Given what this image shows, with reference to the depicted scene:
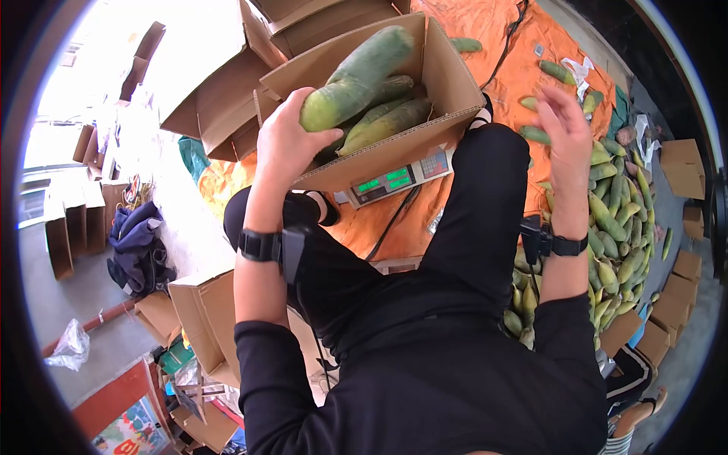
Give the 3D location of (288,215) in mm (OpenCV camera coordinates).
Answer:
(-153, -21, 393)

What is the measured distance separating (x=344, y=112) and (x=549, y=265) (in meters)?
0.351

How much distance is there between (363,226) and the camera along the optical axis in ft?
2.364

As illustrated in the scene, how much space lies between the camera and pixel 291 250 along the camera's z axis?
248 mm

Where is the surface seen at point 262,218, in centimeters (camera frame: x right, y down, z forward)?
(-12.7, -1.0, 24.1)

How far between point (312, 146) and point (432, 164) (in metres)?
0.448

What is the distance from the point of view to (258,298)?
0.847 ft

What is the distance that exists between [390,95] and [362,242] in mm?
439

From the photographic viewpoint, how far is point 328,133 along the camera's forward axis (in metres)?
0.272

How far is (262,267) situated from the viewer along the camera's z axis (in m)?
0.255

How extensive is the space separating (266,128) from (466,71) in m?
0.293

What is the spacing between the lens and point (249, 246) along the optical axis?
24.2 centimetres

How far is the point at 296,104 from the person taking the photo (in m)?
0.237

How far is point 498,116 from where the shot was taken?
64.7 centimetres

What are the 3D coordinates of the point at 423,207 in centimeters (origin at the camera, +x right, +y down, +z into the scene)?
(14.9, -6.0, 71.4)

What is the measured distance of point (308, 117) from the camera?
0.811 ft

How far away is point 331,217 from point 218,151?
0.433 metres

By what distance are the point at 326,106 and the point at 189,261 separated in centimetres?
118.7
